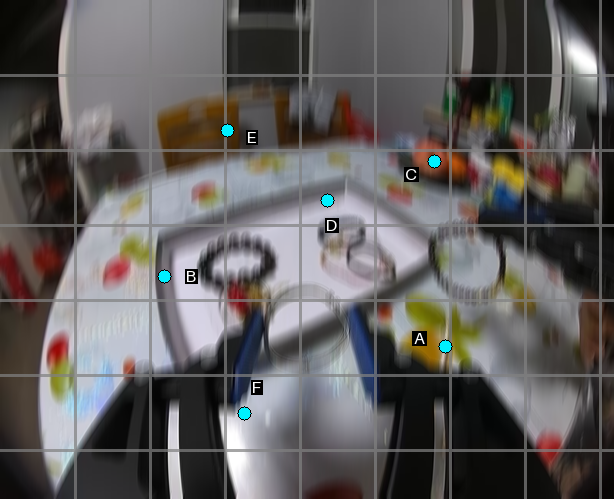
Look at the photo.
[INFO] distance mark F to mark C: 54.7cm
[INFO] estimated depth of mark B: 22.6cm
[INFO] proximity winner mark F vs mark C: Mark F
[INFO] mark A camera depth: 18.7cm
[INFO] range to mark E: 100.5cm
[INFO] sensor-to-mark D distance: 36.8cm
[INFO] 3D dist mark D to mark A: 27.0cm
